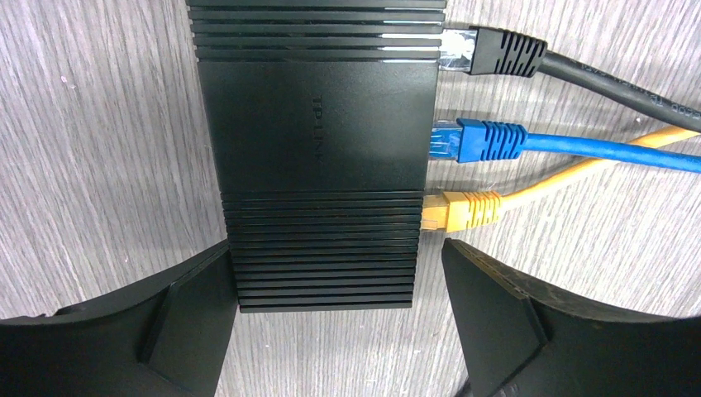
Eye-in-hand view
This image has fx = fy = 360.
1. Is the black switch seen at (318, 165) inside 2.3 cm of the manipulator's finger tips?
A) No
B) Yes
A) No
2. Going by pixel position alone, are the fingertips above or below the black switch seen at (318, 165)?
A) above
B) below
B) below
